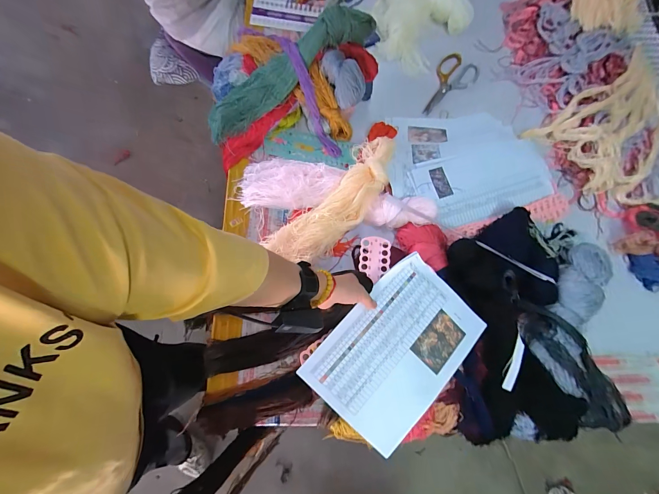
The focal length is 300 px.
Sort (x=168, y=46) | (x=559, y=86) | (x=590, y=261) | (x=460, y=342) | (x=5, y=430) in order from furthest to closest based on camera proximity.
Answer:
1. (x=168, y=46)
2. (x=559, y=86)
3. (x=590, y=261)
4. (x=460, y=342)
5. (x=5, y=430)

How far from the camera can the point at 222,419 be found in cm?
53.4

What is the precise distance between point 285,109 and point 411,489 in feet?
4.29

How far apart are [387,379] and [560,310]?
375 millimetres

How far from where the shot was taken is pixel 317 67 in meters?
0.62

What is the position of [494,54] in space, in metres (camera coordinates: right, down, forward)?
(0.431, -0.502, 0.794)

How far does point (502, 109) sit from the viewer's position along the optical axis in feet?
2.41

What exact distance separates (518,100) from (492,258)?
465 millimetres

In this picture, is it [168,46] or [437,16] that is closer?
[437,16]

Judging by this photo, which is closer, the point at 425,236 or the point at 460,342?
the point at 460,342

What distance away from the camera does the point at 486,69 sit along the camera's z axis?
782 millimetres

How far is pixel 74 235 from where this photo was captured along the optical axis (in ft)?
0.53

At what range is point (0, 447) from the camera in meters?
0.14

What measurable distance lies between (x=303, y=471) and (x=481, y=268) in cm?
99.5

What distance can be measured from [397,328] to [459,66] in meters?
0.69

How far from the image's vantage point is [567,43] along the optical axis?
0.78 metres

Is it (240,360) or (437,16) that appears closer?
(240,360)

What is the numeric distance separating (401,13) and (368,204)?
53.2 centimetres

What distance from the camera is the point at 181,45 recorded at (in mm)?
972

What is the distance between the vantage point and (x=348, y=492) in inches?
41.63

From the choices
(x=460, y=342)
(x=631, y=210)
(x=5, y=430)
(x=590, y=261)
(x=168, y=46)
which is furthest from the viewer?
(x=168, y=46)

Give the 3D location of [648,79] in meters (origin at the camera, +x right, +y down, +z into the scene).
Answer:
(0.827, -0.433, 0.792)

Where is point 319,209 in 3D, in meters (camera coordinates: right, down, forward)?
(-0.022, -0.078, 0.629)
